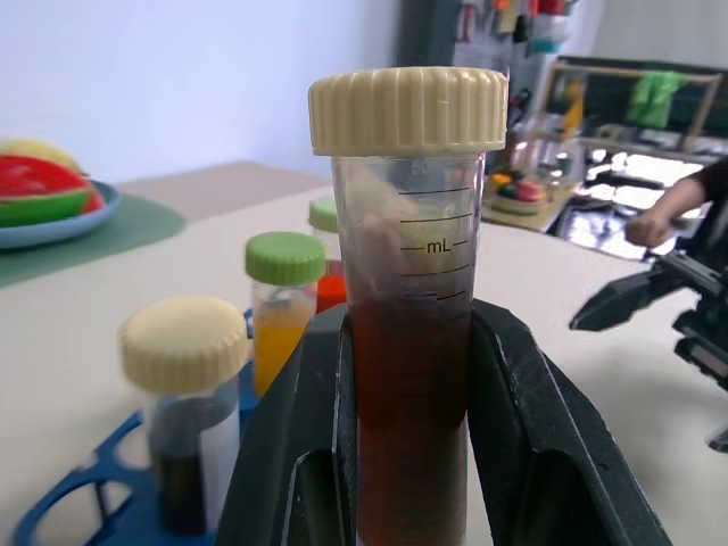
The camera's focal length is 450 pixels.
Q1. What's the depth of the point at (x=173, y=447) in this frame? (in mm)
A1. 143 millimeters

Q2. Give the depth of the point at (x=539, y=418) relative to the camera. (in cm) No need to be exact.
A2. 6 centimeters

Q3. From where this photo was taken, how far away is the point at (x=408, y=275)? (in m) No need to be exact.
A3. 0.08 meters

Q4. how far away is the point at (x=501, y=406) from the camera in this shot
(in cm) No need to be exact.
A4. 7 centimeters

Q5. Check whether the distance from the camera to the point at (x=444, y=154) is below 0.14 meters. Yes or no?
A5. yes

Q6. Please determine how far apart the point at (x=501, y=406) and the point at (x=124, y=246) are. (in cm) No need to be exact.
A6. 47 centimeters

